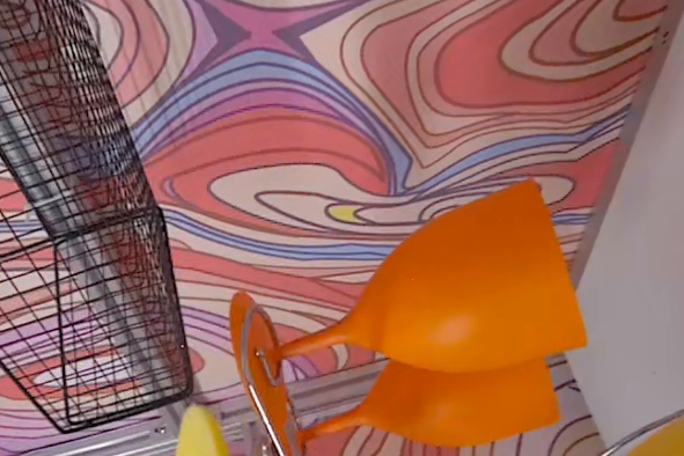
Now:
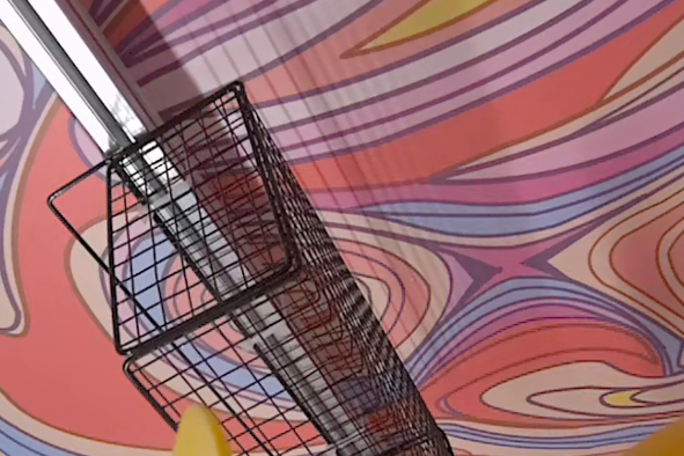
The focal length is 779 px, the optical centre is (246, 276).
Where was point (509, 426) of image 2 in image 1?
[232, 223]
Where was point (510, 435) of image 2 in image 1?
[231, 234]
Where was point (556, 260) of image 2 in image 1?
[307, 38]
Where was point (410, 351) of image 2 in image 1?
[138, 114]
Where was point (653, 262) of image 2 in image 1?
[401, 65]
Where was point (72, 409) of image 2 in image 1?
out of view
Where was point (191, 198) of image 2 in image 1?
out of view
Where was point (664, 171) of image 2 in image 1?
out of view
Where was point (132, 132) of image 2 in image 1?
out of view
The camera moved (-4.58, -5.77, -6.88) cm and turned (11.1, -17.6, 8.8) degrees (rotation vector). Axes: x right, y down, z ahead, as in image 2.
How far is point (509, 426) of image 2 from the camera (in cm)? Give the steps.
Match in image 1: (232, 223)
Lens distortion: small, but non-square pixels can throw off triangulation
Depth by eye ≈ 74.0 cm
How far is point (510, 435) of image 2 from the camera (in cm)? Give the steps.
Match in image 1: (231, 234)
Lens distortion: small, but non-square pixels can throw off triangulation
Depth by eye ≈ 74.8 cm
